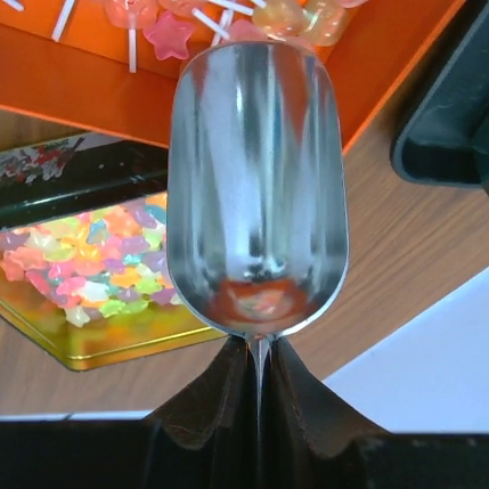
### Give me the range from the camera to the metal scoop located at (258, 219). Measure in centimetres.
Maybe 11.6 cm.

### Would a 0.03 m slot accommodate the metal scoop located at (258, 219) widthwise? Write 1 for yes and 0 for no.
0

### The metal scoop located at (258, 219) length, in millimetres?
That's around 77 mm.

